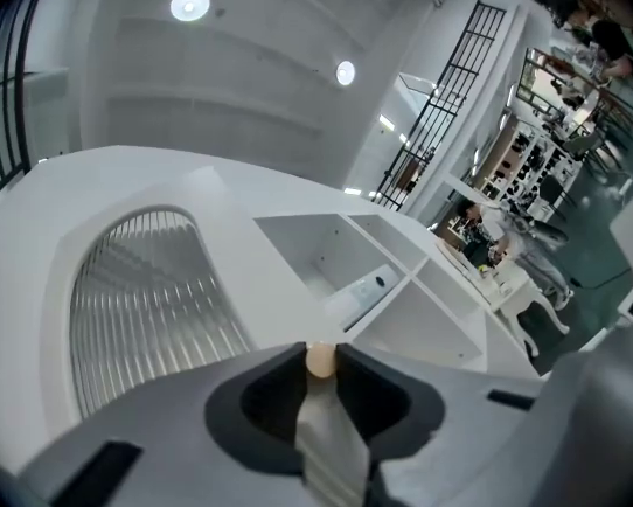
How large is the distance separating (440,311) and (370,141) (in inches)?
223.59

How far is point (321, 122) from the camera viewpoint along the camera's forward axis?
4.032m

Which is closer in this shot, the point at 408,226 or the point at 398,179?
the point at 408,226

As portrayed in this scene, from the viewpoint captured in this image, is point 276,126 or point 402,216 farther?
point 276,126

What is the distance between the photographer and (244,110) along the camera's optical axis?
9.791 ft

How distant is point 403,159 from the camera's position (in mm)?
4107

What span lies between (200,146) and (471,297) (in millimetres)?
4521

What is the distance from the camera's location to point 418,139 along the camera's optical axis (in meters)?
3.842

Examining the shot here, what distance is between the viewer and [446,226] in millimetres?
5530

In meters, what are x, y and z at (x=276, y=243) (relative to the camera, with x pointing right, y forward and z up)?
(-0.109, 0.471, 0.027)

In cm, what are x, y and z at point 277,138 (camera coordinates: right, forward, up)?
(-95.6, 379.5, 277.3)

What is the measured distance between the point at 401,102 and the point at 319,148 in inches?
118.11

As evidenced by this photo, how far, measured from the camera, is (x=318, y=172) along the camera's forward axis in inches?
203.54

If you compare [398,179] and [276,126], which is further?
[398,179]

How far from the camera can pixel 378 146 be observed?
482.6 centimetres

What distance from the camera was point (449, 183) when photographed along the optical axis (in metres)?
3.191

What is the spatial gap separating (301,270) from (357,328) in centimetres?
40.9
